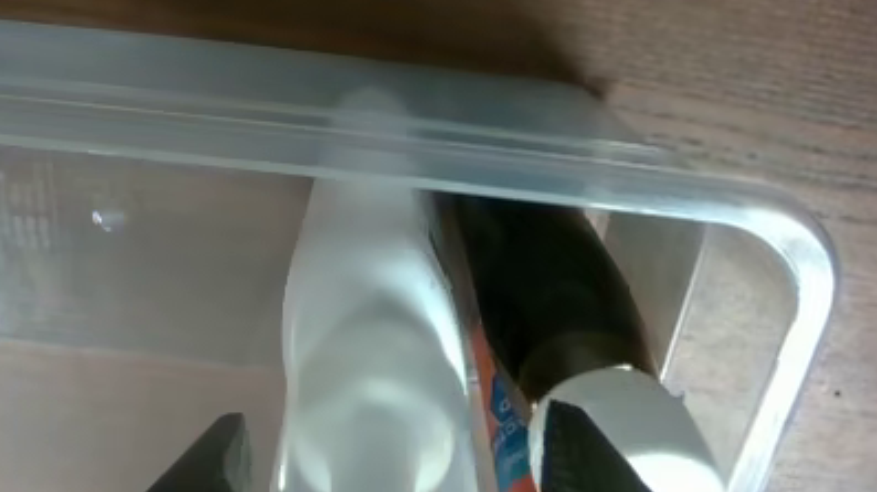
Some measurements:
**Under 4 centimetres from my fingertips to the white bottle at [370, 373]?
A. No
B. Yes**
B

